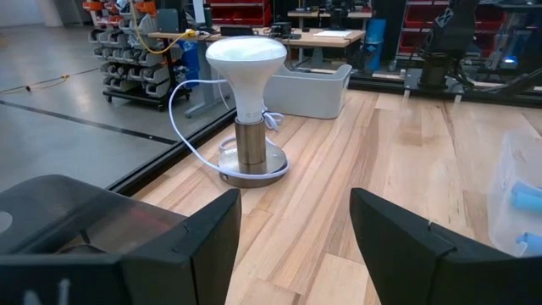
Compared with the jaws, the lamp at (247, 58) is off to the left.
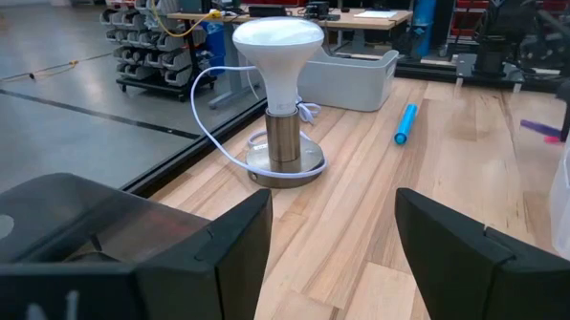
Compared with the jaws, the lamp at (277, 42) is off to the left.
